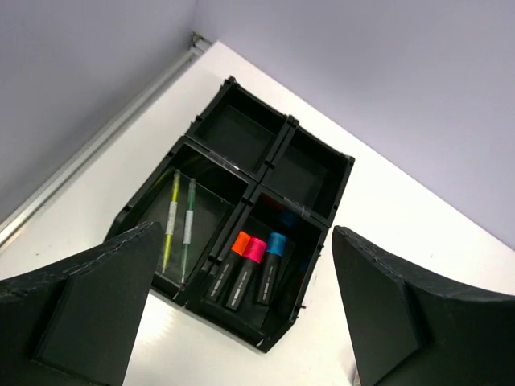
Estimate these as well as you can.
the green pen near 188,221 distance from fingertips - 31.0cm.
